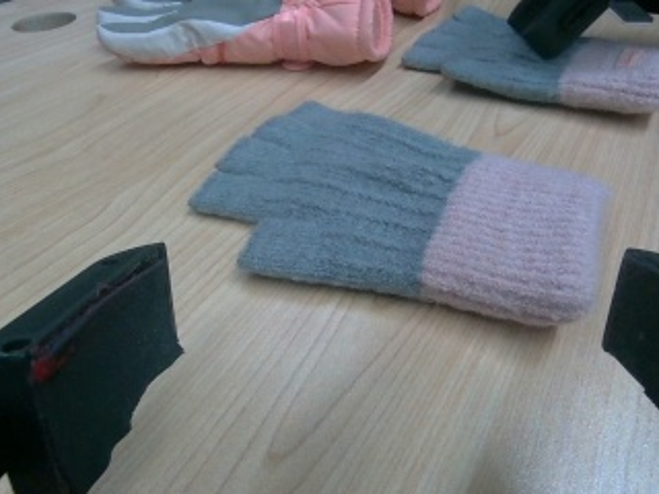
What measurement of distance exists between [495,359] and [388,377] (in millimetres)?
34

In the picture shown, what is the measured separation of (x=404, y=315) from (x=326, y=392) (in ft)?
0.124

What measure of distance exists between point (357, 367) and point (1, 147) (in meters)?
0.228

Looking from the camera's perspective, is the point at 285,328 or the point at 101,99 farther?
the point at 101,99

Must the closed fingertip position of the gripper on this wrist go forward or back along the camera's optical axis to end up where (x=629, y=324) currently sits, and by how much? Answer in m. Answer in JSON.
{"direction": "back", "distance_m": 0.032}

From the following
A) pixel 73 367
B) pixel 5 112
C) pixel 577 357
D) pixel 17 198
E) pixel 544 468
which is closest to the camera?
pixel 73 367

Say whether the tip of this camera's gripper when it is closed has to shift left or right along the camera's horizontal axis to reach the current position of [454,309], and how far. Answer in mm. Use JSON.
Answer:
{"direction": "right", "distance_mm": 28}

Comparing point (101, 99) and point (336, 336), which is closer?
point (336, 336)

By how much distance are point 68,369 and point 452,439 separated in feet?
0.317

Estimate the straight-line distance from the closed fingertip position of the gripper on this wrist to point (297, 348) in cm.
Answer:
4.7

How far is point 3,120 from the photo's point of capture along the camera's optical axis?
0.864 ft

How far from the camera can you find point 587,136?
0.225 metres

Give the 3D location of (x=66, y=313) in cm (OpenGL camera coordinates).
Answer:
(-3.8, -1.0, -6.6)

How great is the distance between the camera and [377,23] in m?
0.274

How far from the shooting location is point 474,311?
15.0 cm

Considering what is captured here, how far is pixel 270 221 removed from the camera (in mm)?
178

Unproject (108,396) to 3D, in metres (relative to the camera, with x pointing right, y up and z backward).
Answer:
(-0.035, -0.024, -0.072)

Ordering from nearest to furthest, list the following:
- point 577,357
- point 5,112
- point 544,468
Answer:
point 544,468 < point 577,357 < point 5,112

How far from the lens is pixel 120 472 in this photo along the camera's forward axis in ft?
0.392

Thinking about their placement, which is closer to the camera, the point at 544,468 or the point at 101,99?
the point at 544,468

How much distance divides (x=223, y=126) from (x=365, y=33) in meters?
0.099

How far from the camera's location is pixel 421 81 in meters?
0.277

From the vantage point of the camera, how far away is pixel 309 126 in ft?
0.731

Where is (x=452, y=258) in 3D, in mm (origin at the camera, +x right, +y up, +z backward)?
(42, -4, -150)

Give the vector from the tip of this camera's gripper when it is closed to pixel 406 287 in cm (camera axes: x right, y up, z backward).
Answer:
(1.2, -0.6, -3.7)

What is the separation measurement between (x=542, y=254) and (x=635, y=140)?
12.9 cm

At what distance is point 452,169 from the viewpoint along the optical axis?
18.4cm
